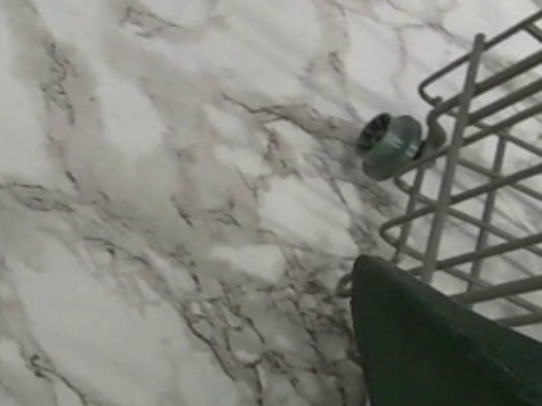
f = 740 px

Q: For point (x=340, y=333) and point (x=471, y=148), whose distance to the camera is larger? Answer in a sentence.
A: For point (x=340, y=333) versus point (x=471, y=148), the deeper object is point (x=471, y=148).
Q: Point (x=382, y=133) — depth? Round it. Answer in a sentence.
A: In this image, the depth of point (x=382, y=133) is roughly 39 centimetres.
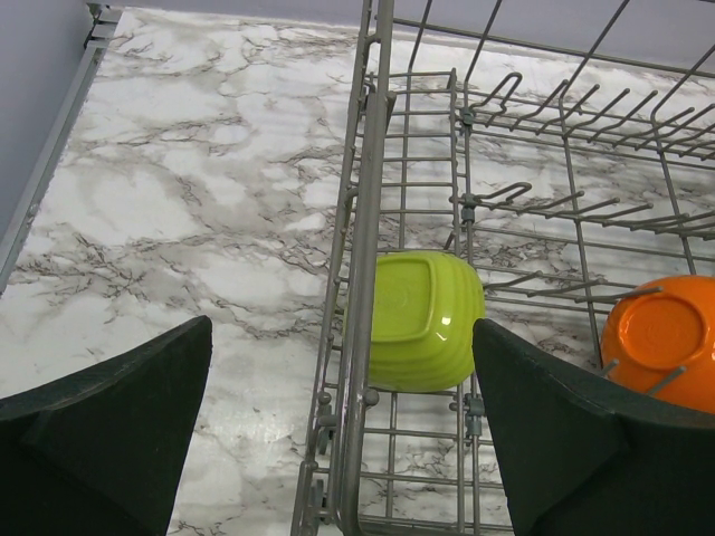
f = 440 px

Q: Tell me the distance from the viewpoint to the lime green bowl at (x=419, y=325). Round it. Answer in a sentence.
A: The lime green bowl at (x=419, y=325) has a depth from the camera of 27 centimetres.
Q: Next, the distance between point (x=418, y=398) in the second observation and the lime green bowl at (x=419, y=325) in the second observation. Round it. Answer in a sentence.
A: The distance of point (x=418, y=398) in the second observation from the lime green bowl at (x=419, y=325) in the second observation is about 11 centimetres.
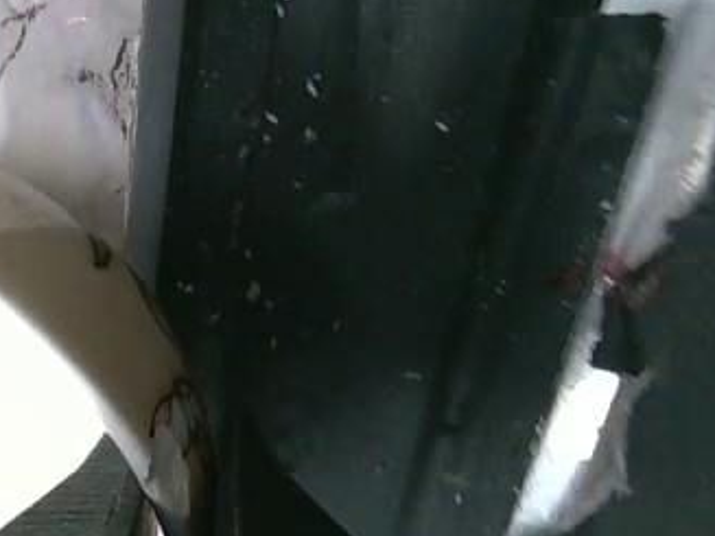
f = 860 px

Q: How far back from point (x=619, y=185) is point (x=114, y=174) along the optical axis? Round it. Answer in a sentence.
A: Relative to the camera, point (x=114, y=174) is deeper than point (x=619, y=185) by 2 centimetres.
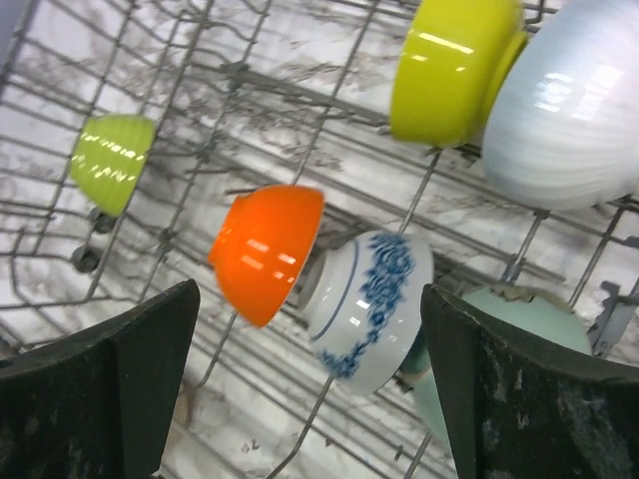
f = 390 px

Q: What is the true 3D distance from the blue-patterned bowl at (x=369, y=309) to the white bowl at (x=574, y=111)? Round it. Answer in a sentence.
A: As the crow flies, the blue-patterned bowl at (x=369, y=309) to the white bowl at (x=574, y=111) is 14 centimetres.
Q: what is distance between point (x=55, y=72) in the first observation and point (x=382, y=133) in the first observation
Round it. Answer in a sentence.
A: Taking depth into account, point (x=55, y=72) in the first observation and point (x=382, y=133) in the first observation are 17 centimetres apart.
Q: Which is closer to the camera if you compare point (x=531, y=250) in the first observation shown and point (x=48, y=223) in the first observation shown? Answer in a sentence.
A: The nearer to the camera, of point (x=531, y=250) in the first observation shown and point (x=48, y=223) in the first observation shown, is point (x=48, y=223) in the first observation shown.
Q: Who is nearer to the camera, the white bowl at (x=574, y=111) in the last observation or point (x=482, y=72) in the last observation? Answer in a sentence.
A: The nearer to the camera, of the white bowl at (x=574, y=111) in the last observation and point (x=482, y=72) in the last observation, is the white bowl at (x=574, y=111) in the last observation.
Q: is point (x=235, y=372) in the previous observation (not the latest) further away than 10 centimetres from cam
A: Yes
